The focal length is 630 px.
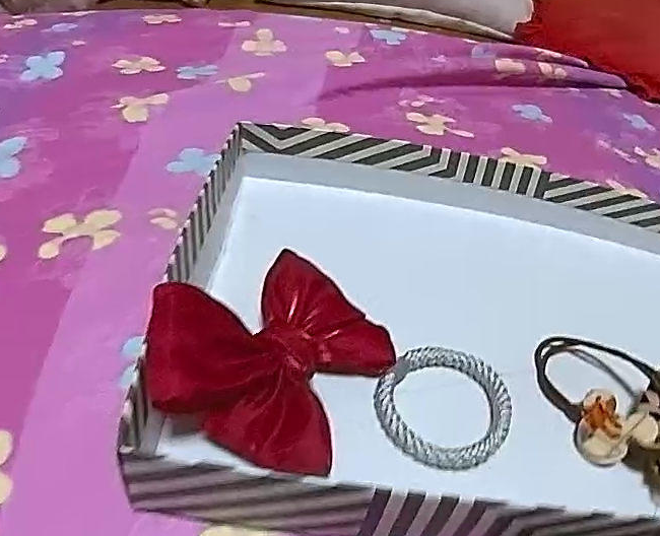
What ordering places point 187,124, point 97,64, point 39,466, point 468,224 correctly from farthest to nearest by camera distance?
point 97,64, point 187,124, point 468,224, point 39,466

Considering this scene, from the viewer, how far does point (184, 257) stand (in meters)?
0.25

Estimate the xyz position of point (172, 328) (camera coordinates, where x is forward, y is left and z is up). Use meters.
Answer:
(0.203, 0.052, -0.019)

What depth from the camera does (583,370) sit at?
10.70 inches

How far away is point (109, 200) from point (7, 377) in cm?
13.3

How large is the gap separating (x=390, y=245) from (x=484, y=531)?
0.17 metres

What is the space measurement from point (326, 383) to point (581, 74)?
53.5 centimetres

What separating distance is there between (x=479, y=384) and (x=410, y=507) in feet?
0.31

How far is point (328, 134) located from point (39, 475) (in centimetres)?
23.1

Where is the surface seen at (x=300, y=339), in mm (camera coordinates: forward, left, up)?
(236, 11, -27)

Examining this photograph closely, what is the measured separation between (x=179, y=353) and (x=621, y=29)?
30.30 inches

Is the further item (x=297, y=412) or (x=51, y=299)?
(x=51, y=299)

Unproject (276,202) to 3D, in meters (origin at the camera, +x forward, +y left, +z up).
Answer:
(0.342, 0.029, 0.036)

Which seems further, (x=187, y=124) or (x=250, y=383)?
(x=187, y=124)

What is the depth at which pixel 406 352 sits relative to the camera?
0.26m

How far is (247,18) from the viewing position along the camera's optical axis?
633mm

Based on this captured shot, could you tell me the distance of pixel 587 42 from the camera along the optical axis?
0.73m

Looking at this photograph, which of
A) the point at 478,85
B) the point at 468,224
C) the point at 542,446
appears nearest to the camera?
the point at 542,446

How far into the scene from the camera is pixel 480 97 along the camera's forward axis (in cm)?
53.0

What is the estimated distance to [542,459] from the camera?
0.748 ft

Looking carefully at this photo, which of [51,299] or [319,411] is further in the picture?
[51,299]

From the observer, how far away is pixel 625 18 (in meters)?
0.74

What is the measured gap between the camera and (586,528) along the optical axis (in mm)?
173
